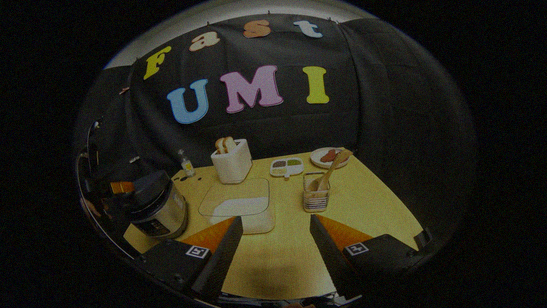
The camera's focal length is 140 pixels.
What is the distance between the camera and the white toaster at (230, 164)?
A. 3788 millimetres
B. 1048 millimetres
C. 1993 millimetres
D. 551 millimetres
D
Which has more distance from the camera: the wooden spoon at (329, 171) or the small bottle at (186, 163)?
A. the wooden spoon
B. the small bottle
B
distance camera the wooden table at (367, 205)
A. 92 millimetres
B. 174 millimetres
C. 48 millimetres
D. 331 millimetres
D
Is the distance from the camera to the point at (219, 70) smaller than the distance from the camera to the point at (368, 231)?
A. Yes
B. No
B
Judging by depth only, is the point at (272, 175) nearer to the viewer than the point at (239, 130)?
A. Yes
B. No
A
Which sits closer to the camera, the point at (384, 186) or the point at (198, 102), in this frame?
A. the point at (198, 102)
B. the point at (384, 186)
B
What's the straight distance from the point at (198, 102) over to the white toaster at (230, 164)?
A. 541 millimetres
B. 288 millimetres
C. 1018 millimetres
A
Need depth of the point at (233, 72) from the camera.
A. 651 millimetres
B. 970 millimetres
A
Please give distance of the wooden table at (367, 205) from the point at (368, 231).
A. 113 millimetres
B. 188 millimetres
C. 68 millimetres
A
